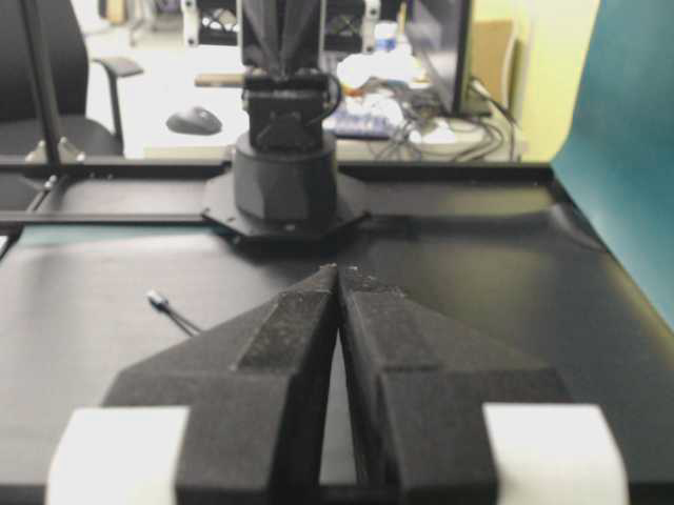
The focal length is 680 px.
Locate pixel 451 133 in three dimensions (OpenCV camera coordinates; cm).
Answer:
(20.5, -22.4, 118.6)

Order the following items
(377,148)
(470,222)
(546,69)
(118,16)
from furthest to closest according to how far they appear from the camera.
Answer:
(118,16), (546,69), (377,148), (470,222)

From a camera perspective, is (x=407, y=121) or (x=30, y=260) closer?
(x=30, y=260)

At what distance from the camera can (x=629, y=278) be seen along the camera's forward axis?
715mm

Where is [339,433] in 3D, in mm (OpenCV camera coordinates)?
(5, 130, 518)

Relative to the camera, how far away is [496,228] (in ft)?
2.62

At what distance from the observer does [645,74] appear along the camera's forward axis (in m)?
0.67

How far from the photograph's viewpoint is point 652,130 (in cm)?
66.0

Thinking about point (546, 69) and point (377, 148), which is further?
point (546, 69)

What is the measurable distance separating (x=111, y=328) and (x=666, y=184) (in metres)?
0.53

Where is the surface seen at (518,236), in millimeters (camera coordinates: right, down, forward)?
(214, -30, 786)

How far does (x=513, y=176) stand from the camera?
92.1cm

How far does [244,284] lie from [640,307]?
388mm

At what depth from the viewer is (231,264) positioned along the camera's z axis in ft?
2.31

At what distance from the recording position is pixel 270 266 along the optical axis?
2.315ft

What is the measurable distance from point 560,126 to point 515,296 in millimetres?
1588

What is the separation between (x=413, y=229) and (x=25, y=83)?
53.59 inches

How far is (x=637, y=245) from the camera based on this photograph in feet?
2.28

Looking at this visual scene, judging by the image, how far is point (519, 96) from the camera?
2.39 m

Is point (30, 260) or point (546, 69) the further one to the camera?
point (546, 69)

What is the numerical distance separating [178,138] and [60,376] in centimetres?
69.3

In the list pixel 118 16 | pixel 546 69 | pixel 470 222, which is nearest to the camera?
pixel 470 222

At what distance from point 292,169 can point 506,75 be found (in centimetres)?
191.7
